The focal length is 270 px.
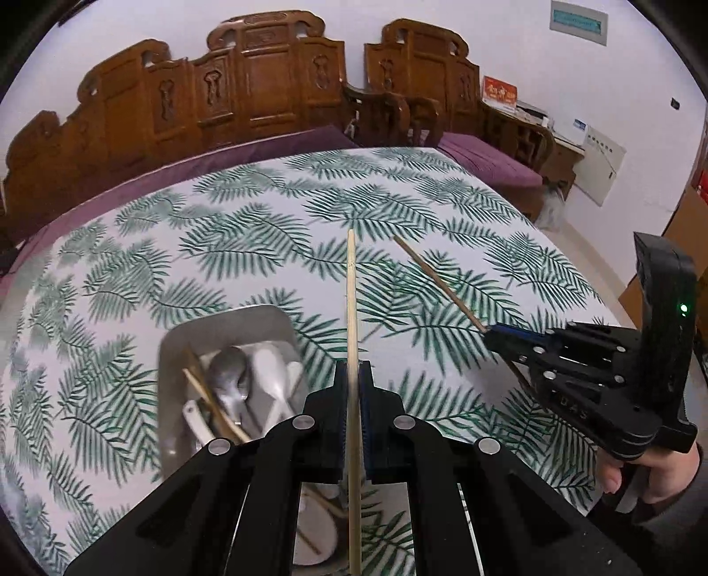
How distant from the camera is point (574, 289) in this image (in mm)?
337

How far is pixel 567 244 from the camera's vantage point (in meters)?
1.283

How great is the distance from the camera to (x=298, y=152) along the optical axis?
34.50 inches

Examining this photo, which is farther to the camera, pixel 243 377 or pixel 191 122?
pixel 191 122

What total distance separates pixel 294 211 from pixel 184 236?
0.603 feet

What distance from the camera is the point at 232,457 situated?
6.3 cm

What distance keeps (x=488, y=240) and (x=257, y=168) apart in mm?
485

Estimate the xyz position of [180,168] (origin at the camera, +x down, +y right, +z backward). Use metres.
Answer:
(-0.527, -0.686, -0.821)

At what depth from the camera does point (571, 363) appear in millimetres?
125

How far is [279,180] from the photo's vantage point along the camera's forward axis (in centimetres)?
47.9

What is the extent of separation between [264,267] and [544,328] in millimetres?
362

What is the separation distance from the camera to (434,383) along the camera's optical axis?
239 mm

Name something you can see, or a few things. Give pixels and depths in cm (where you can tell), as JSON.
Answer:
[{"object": "pale chopstick", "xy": [352, 310]}, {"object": "metal spoon", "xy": [228, 377], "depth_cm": 21.3}]

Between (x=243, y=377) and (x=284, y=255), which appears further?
(x=284, y=255)

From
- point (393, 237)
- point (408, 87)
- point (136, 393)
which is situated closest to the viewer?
point (136, 393)

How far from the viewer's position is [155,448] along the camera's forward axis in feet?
0.574

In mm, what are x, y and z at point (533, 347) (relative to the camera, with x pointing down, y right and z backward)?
(31, 122, -153)

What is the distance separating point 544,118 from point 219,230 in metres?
1.939
